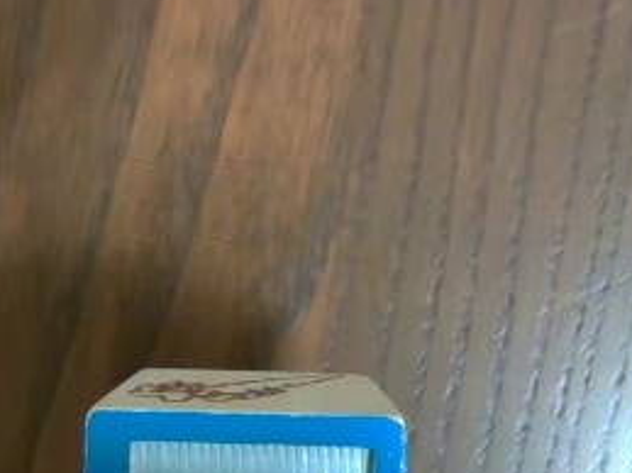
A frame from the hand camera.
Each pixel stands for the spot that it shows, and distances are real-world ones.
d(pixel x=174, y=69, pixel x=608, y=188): 6.7 cm
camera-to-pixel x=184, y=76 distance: 12.1 cm
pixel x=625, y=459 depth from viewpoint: 11.9 cm
